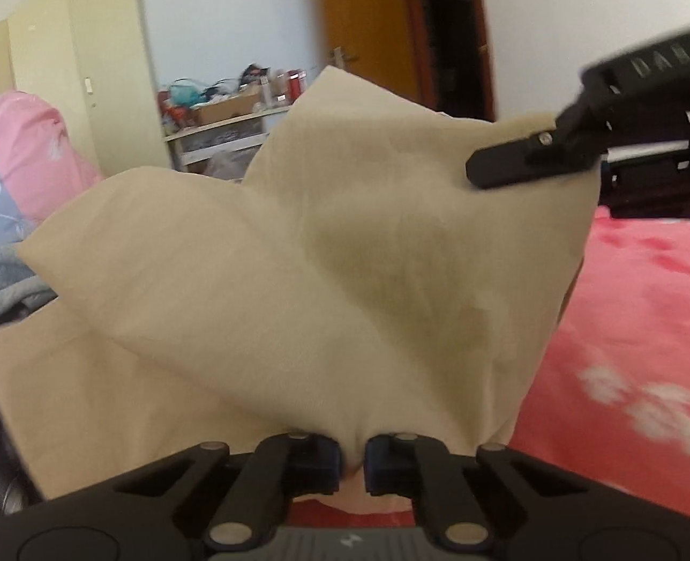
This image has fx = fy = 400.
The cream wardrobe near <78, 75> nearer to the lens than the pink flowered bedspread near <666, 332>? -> No.
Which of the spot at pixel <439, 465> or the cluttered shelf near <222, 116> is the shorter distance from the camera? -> spot at pixel <439, 465>
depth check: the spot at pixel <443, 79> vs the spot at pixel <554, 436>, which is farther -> spot at pixel <443, 79>
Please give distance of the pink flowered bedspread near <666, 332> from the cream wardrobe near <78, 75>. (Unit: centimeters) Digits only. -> 230.8
